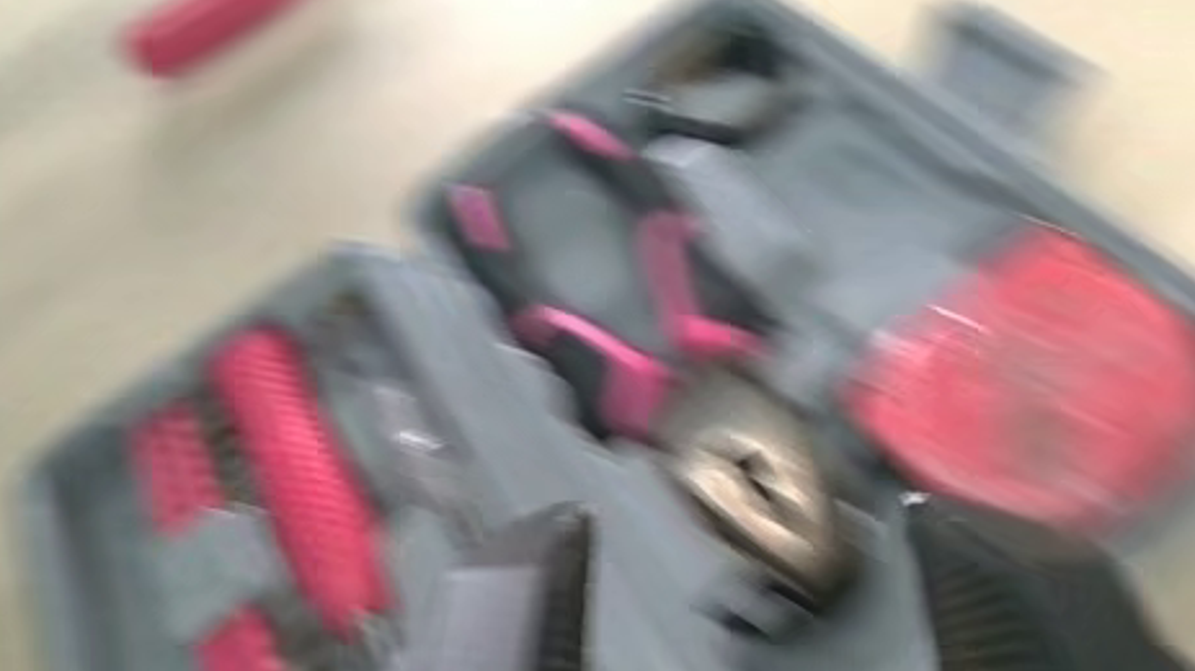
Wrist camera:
Input: Identify the red bit strip and give its position relative to the camera as x, y, z in m, using the axes x right, y down, z forward.
Output: [-0.085, 0.007, 0.242]
